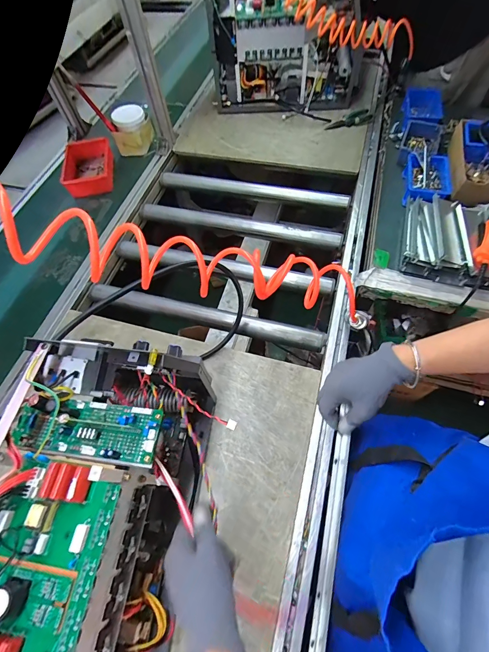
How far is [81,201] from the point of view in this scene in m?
0.936

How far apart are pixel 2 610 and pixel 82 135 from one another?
1285 mm

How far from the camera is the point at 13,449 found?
13.33 inches

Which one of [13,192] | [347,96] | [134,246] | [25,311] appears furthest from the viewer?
[347,96]

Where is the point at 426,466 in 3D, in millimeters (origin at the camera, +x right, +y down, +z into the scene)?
(212, 162, 374)

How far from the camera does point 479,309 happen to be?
667 millimetres

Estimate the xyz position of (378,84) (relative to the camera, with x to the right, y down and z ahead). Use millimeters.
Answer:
(497, -893, 1147)

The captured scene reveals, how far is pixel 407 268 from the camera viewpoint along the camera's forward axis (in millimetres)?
708

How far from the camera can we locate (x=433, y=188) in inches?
30.85

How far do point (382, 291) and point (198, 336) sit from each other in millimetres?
497

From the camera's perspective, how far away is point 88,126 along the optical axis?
3.689 ft

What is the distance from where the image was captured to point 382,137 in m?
0.991

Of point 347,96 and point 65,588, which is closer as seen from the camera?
point 65,588

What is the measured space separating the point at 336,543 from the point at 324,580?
0.051 meters

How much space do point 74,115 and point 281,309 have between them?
1.003m

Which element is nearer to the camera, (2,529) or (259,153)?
(2,529)

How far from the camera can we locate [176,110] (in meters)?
1.197

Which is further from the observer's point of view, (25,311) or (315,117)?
(315,117)

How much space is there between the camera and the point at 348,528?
0.428 m

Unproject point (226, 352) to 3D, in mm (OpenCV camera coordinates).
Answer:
(-39, 55, 679)

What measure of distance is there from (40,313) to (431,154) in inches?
42.16

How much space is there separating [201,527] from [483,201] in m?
0.897

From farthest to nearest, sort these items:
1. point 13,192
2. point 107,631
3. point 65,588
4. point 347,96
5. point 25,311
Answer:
point 347,96, point 13,192, point 25,311, point 107,631, point 65,588
